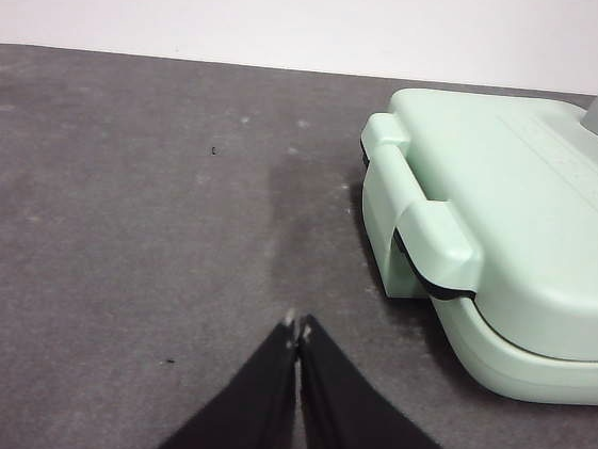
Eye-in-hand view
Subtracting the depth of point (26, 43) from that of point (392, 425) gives -0.58 m.
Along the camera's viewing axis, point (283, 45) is 0.68 m out.
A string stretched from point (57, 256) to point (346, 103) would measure 0.40 m.
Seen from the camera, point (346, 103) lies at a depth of 0.60 m.
